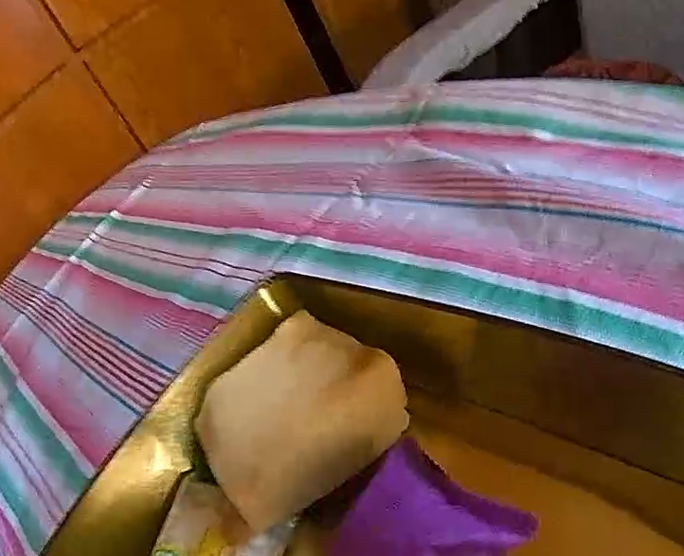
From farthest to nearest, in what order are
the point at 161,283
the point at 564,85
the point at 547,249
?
the point at 161,283 > the point at 564,85 > the point at 547,249

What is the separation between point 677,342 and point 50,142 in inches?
32.86

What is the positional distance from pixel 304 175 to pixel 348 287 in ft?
0.751

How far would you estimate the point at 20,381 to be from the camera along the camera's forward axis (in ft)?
1.400

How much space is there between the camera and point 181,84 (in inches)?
35.58

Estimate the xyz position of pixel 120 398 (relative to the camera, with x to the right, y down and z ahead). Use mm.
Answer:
(-136, 65, 331)

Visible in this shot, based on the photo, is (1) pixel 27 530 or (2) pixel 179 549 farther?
(1) pixel 27 530

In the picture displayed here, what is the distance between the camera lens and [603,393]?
0.479ft

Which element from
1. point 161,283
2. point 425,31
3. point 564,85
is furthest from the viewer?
point 425,31

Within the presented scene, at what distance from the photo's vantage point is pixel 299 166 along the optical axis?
437 mm

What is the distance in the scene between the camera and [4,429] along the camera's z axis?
38.5 cm

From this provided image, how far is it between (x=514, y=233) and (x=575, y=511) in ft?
0.471

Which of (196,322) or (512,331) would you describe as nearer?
(512,331)

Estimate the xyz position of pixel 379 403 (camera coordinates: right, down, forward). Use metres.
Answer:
(0.012, 0.042, 0.193)

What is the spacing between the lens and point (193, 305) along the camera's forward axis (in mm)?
361

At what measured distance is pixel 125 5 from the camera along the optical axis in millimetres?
801

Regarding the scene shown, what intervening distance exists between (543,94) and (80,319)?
1.254ft

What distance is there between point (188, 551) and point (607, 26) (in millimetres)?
853

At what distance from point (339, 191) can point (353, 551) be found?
0.861 feet

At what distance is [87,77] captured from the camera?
30.99 inches

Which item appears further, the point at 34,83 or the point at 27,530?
the point at 34,83

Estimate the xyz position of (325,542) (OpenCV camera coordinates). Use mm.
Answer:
(-8, 91, 190)

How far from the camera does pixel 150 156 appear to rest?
0.685 metres
